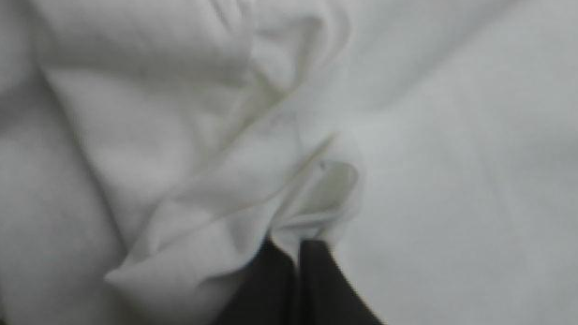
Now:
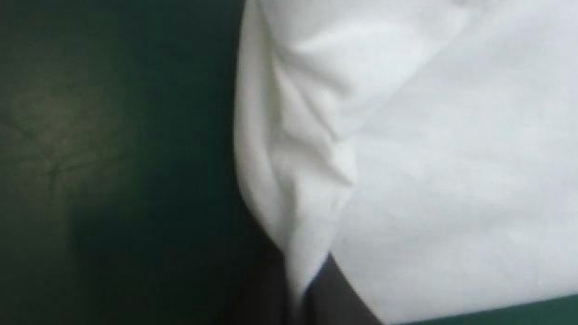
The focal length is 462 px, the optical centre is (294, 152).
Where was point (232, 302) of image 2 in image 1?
on the gripper
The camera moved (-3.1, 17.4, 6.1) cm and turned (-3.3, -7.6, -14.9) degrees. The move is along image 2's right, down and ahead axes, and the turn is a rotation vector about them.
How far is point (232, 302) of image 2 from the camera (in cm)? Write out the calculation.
Match in image 1: it moves with the camera, so can't triangulate
Depth by eye ≈ 8.7 cm
